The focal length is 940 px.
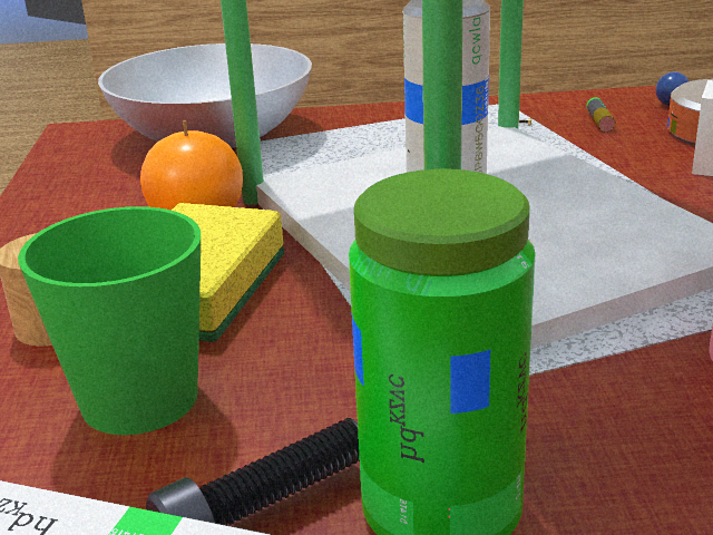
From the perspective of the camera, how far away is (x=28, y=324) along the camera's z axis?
0.520 metres

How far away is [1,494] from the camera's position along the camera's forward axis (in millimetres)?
358

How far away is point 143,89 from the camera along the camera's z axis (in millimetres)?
840

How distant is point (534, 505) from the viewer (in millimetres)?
395

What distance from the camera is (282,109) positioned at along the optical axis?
0.762 m

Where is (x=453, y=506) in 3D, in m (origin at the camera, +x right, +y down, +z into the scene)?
(0.036, 0.089, 0.351)

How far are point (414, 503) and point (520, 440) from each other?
0.047 metres

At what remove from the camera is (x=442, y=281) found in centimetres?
31.0

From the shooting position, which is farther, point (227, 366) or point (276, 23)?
point (276, 23)

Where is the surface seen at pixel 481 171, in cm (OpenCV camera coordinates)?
(8.1, -6.2, 60.7)

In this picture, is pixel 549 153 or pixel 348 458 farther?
pixel 549 153

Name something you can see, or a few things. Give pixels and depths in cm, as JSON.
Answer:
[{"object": "bolt", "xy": [262, 478], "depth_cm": 38.6}, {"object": "bowl", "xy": [202, 84], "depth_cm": 86.9}, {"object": "cup", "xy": [125, 321], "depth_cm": 41.2}, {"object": "battery", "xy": [601, 115], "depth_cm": 78.7}]

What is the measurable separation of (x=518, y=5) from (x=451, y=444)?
47.0 centimetres

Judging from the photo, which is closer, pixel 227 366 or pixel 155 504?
pixel 155 504

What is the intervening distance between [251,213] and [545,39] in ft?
2.225

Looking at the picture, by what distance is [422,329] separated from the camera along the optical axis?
316 millimetres

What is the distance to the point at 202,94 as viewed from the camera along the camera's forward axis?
866 millimetres

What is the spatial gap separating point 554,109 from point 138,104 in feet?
1.199
